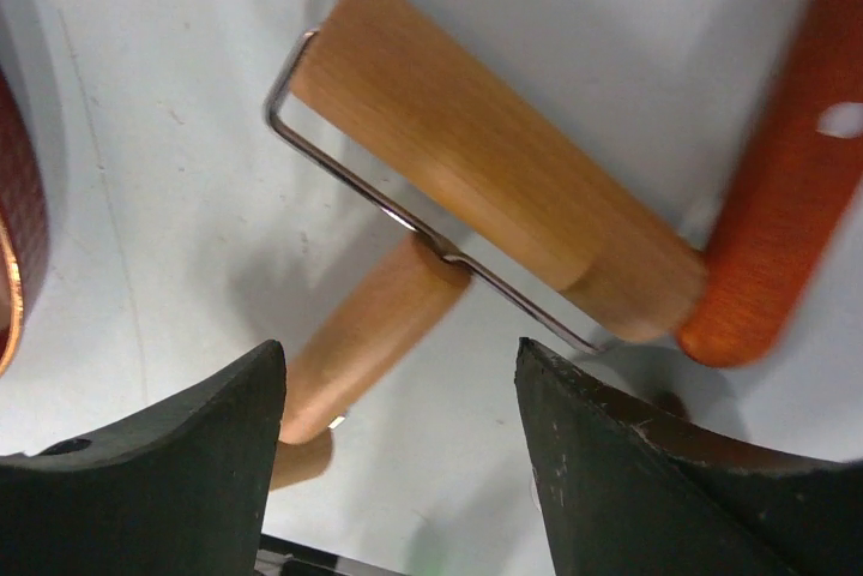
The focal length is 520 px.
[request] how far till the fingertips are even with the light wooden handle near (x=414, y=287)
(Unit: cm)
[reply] 0.9 cm ahead.
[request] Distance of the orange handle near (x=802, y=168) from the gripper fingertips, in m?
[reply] About 0.105 m from the orange handle near (x=802, y=168).
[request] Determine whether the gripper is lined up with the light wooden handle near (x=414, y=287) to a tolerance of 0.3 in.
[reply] no
